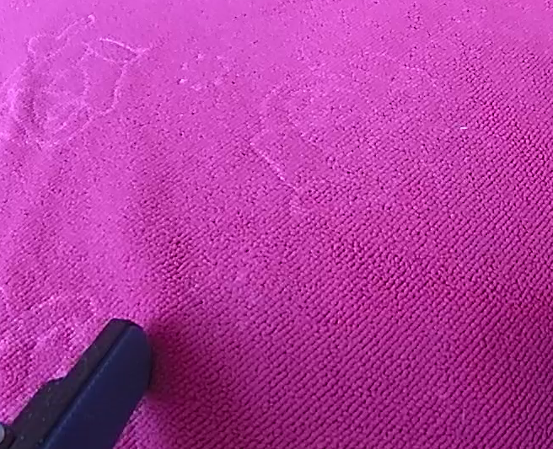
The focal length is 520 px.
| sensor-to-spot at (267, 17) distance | 18 cm |
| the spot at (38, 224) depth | 14 cm |
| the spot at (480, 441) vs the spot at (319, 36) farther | The spot at (319, 36) |
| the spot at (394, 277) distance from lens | 12 cm |
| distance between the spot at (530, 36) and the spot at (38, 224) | 17 cm |
